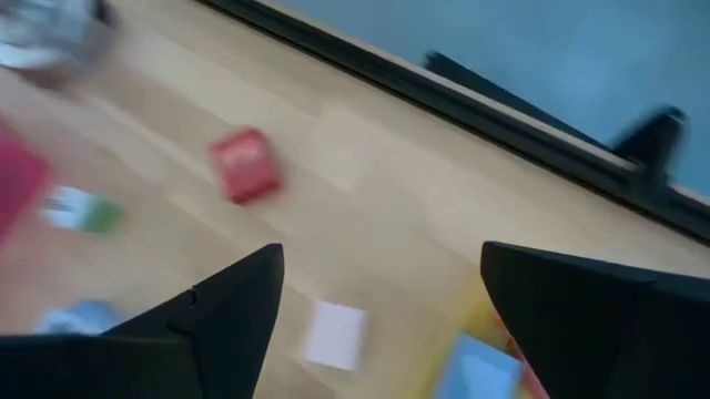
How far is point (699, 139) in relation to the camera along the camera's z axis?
28.9 cm

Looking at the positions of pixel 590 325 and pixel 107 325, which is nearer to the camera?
pixel 590 325

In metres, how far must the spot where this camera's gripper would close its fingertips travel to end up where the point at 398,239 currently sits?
0.194

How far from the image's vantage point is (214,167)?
13.59 inches

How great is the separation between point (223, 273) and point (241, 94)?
0.314 metres

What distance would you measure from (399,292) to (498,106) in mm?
174

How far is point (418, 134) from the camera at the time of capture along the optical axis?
320 millimetres

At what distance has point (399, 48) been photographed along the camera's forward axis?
1.106ft

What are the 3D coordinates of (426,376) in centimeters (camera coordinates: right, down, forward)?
(5.6, 13.5, 27.2)

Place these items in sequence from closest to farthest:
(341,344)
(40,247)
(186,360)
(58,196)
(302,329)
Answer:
(186,360), (341,344), (302,329), (58,196), (40,247)

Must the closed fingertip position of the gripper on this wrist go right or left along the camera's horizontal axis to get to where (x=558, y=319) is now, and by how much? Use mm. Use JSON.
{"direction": "right", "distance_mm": 32}

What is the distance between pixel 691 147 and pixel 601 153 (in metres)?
0.080

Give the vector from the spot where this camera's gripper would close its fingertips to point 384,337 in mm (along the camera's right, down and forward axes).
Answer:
(14, 92, 175)

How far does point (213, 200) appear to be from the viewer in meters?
0.337

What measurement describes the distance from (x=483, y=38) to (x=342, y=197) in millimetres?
198

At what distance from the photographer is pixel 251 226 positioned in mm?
324

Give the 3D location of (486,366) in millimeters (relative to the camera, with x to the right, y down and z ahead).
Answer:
(88, 111, 237)

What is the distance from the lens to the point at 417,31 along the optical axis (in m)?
0.343

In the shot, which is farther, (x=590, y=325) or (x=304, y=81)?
(x=304, y=81)

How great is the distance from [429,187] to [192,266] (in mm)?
222

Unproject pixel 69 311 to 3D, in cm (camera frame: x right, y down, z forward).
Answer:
(-23.0, 9.3, 29.0)

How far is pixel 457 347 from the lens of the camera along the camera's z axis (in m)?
0.245

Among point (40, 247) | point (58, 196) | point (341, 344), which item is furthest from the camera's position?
point (40, 247)

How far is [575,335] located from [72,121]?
0.484 m

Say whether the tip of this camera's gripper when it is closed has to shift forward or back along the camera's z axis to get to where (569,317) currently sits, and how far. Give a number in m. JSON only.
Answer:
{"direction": "back", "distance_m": 0.038}

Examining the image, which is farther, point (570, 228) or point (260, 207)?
point (260, 207)

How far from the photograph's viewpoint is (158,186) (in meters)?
0.350
